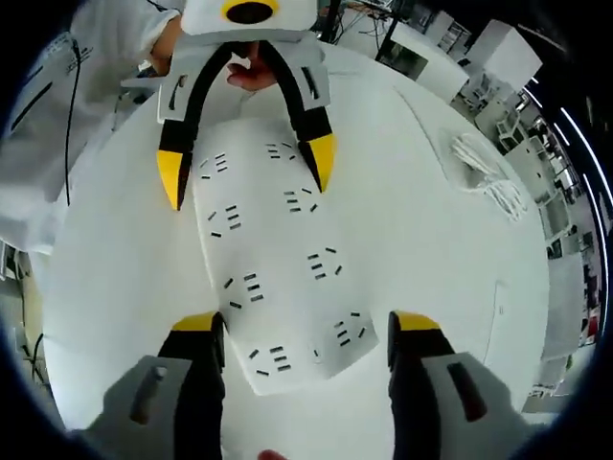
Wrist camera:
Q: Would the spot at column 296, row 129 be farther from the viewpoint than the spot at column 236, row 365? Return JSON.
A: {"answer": true}
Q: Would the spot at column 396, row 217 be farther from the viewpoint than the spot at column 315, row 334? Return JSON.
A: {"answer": true}
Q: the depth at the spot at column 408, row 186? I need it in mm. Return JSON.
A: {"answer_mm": 203}
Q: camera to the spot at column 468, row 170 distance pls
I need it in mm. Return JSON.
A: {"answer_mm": 257}
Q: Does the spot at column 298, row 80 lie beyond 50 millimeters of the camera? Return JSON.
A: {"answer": true}
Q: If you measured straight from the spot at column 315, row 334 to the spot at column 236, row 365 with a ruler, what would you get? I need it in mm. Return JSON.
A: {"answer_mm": 68}
